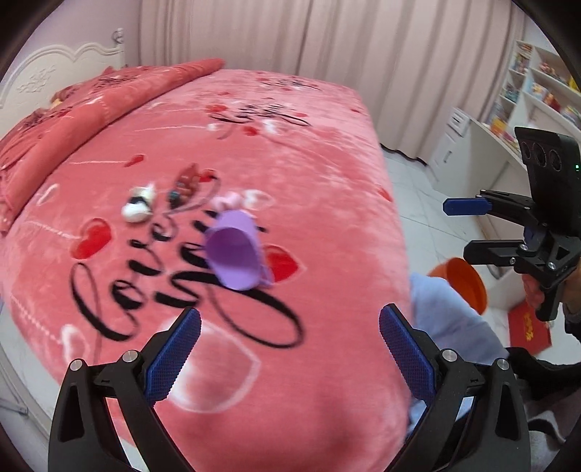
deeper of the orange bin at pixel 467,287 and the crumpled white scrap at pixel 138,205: the orange bin
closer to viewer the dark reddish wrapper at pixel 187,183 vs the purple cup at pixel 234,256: the purple cup
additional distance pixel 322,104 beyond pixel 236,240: 20.6 inches
